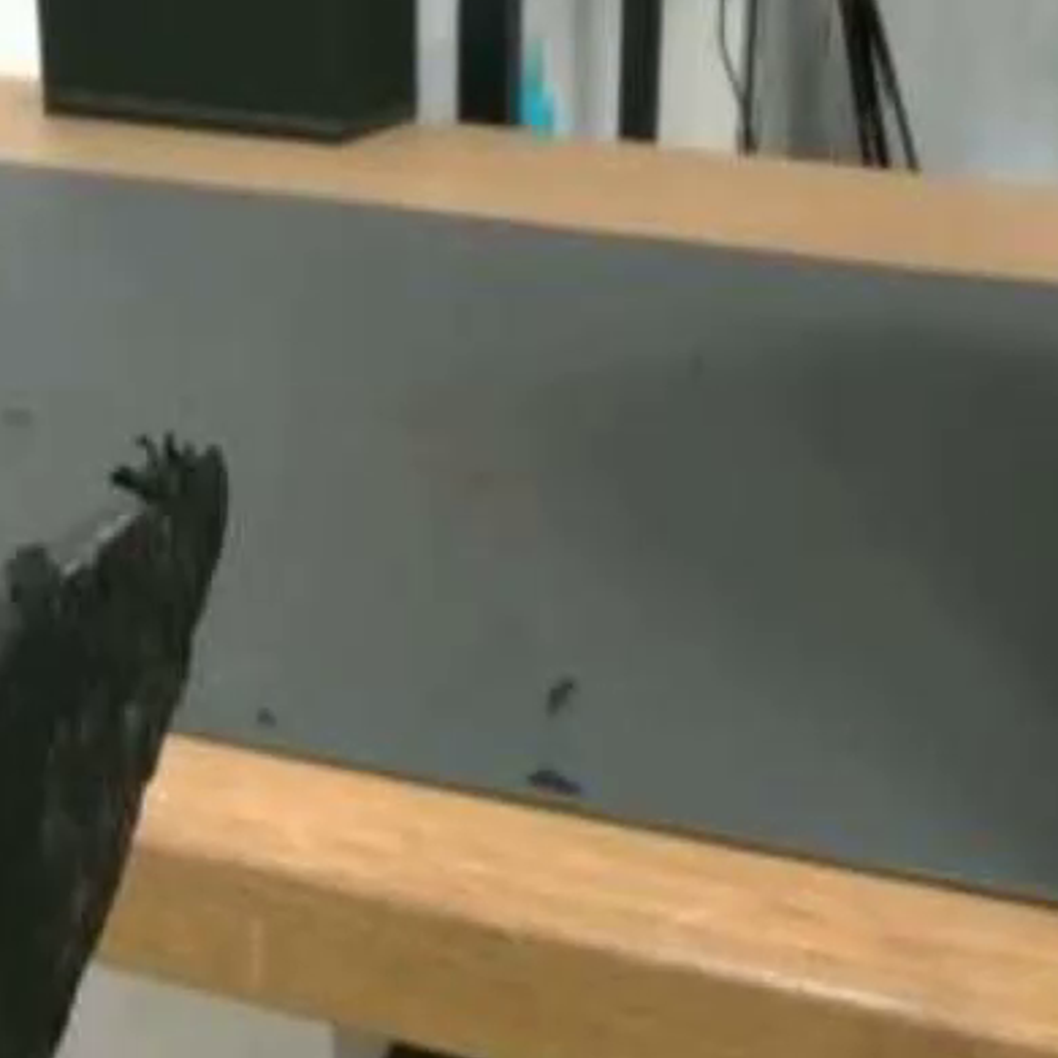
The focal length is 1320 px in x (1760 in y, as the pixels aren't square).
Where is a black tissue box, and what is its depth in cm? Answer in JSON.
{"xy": [202, 23], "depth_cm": 78.6}
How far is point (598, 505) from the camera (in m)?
0.370
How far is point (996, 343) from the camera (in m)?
0.515
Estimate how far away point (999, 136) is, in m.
2.940
